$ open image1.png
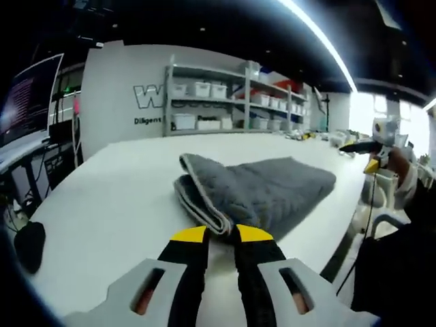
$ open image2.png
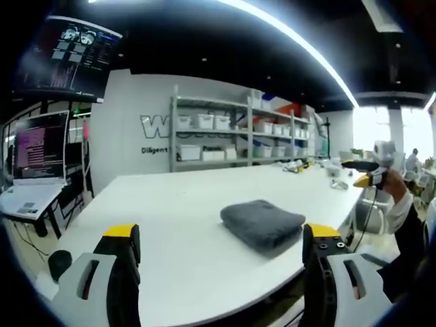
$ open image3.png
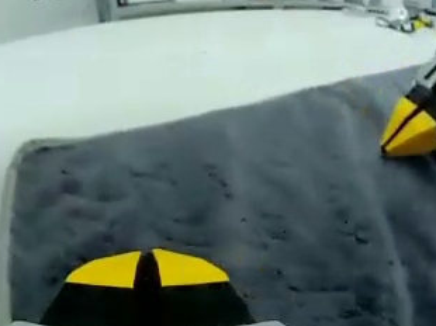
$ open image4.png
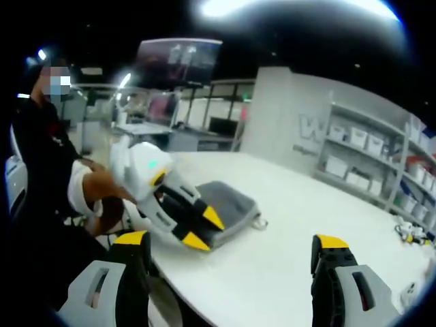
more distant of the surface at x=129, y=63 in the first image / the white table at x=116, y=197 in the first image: the surface at x=129, y=63 in the first image
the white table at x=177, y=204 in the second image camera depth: 1.8ft
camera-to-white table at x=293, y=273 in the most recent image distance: 0.7ft
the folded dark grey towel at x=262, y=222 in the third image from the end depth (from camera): 1.1ft
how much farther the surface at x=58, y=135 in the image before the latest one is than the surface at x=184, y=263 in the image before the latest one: 0.4ft
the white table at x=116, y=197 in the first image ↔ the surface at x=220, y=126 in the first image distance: 9.3ft
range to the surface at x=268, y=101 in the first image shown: 10.0ft
